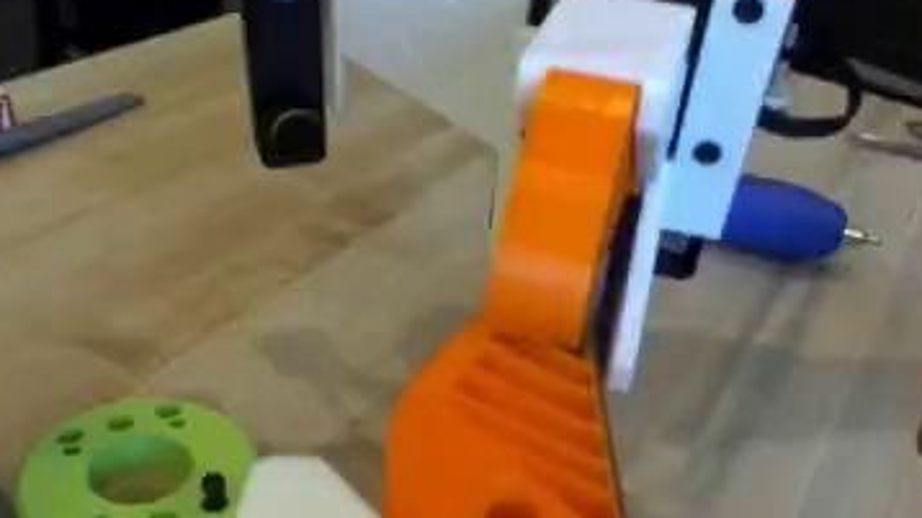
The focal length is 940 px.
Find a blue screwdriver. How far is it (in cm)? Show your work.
Position in the image: (789, 225)
Opposite edges: (794, 262), (811, 192)
Apparent span = √((811 - 794)² + (262 - 192)²) = 72 px
Real span ≈ 4.4 cm
Distance = focal length × real span / apparent span = 940 × 4.4 / 72 = 57.4 cm
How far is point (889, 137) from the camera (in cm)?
79.0
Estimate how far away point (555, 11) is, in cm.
20.8
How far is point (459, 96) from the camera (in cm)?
29.7
